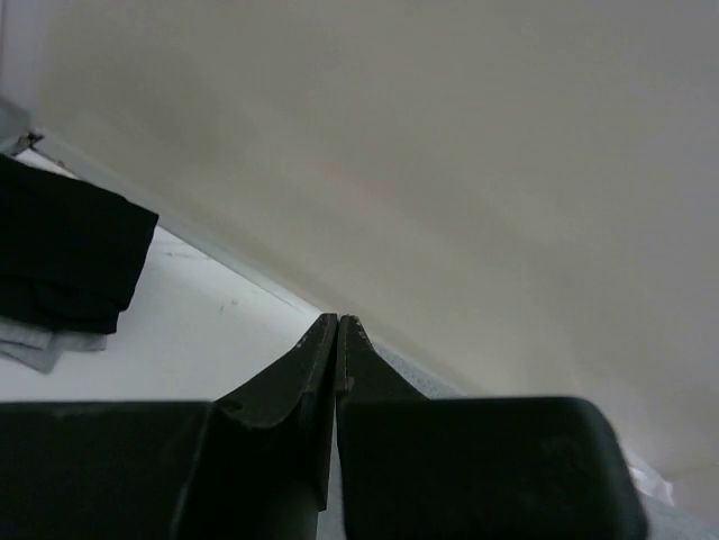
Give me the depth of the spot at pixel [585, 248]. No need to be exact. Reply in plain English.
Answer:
About 50 centimeters.
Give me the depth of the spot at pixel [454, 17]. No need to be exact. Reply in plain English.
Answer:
About 37 centimeters.
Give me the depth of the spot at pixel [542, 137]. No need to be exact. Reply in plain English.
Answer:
About 43 centimeters.
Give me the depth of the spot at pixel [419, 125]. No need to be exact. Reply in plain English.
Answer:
About 44 centimeters.
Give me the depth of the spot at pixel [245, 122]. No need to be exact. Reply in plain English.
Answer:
About 48 centimeters.
